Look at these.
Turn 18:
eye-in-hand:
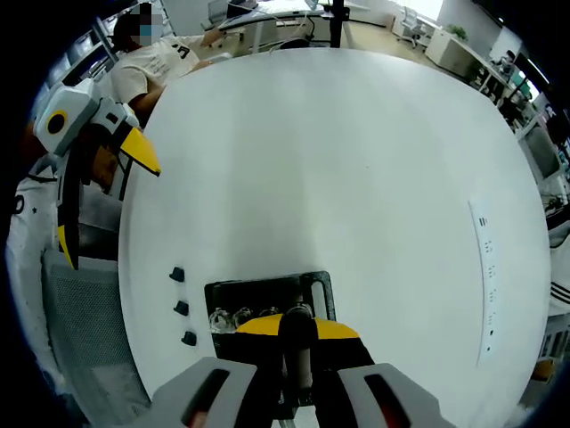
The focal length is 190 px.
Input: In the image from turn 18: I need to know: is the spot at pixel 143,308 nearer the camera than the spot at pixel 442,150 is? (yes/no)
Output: Yes.
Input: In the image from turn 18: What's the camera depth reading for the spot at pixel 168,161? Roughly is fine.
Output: 24 centimeters.
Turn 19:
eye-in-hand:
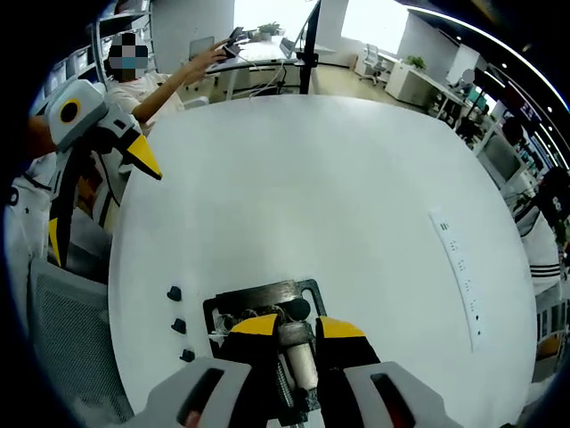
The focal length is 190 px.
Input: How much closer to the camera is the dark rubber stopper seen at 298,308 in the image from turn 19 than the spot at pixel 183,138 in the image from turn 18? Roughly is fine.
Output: 10 centimeters.
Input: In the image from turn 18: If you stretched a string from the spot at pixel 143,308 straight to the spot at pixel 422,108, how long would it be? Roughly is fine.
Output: 60 centimeters.
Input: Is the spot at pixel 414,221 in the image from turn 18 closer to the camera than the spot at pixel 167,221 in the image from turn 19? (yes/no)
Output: Yes.
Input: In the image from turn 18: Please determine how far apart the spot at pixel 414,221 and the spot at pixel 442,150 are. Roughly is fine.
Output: 16 centimeters.
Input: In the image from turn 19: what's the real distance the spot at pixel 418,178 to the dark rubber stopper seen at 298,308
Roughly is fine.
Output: 38 centimeters.
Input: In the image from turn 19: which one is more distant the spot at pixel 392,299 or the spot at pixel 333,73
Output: The spot at pixel 333,73.
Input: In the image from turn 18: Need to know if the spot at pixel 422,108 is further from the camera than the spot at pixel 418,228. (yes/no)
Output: Yes.
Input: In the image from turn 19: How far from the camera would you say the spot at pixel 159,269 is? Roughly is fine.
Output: 21 centimeters.
